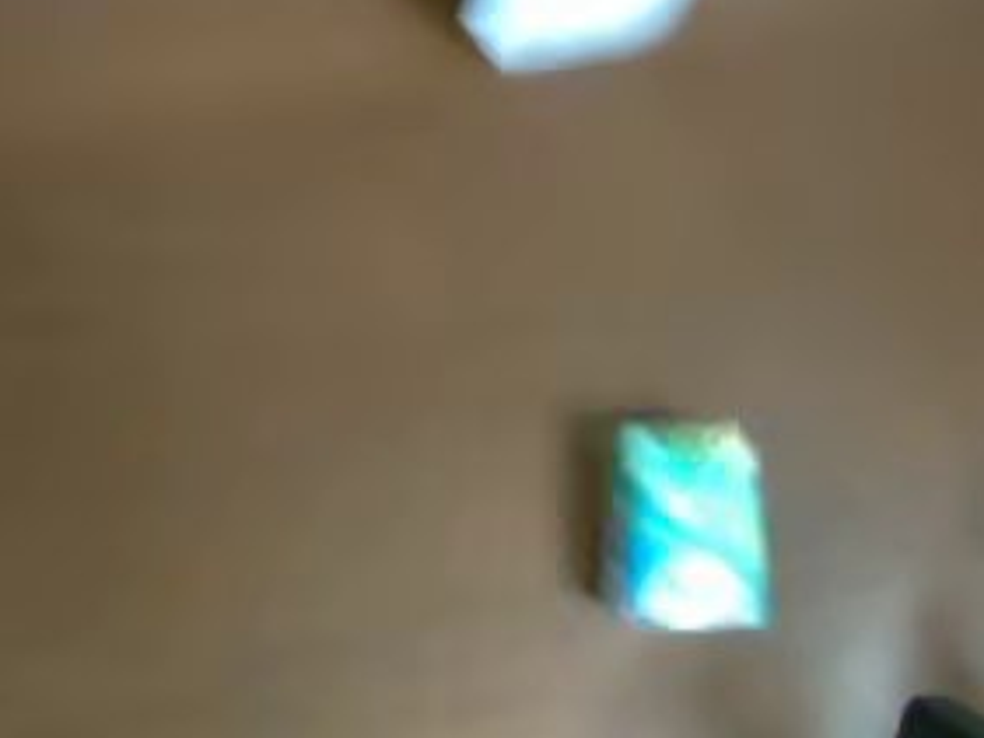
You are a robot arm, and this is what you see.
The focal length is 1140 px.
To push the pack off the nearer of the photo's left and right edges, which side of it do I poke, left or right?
Left.
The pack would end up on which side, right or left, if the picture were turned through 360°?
Right.
